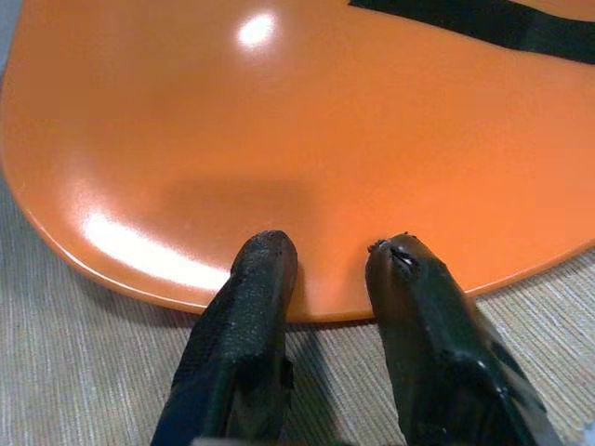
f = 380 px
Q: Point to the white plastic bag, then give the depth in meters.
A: no white plastic bag in view
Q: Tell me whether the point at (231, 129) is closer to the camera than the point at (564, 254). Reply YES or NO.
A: NO
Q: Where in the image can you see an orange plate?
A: (279, 138)
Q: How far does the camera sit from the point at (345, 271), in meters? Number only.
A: 0.108
